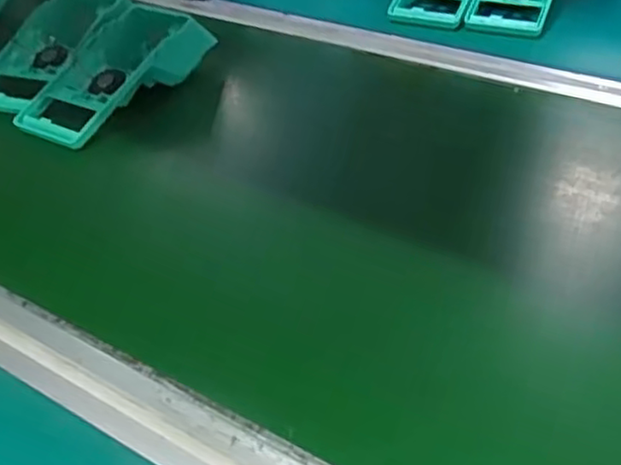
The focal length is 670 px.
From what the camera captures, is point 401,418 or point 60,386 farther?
point 401,418

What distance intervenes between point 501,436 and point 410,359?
0.528ft

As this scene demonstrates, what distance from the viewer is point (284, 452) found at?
0.34 m

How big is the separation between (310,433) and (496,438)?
0.824 ft

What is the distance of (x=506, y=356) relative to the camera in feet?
2.83

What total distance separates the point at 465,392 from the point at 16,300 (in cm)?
58.1

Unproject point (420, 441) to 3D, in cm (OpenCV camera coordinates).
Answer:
(13.7, 26.0, 82.6)

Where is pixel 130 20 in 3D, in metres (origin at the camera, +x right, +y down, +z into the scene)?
(-0.171, -0.203, 0.666)

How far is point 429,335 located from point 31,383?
21.45 inches

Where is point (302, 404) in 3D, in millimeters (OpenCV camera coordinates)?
(-8, 200, 784)

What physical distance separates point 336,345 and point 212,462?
1.572ft

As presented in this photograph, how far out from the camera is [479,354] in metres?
0.86

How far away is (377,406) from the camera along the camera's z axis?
0.82 m

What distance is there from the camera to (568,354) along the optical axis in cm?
86.7

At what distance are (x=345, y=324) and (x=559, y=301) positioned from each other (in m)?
0.31

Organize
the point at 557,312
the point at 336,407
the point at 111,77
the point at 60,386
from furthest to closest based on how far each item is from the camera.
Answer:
the point at 557,312 → the point at 336,407 → the point at 111,77 → the point at 60,386

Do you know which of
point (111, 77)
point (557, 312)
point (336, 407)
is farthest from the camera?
point (557, 312)

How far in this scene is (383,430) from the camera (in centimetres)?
81.6

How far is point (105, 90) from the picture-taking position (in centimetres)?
61.8

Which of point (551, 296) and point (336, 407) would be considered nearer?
point (336, 407)

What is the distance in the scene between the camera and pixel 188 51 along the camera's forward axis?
2.121 feet

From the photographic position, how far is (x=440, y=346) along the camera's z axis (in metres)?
0.85
